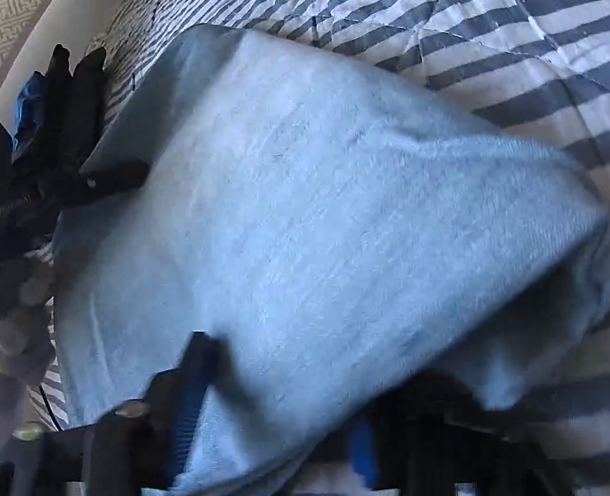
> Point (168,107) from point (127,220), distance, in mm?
69 mm
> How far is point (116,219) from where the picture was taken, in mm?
182 mm
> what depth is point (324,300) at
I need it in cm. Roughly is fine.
10 cm
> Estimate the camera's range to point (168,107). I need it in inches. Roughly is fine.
7 in
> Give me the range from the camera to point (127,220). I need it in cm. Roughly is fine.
18 cm
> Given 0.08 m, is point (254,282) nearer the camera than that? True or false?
False
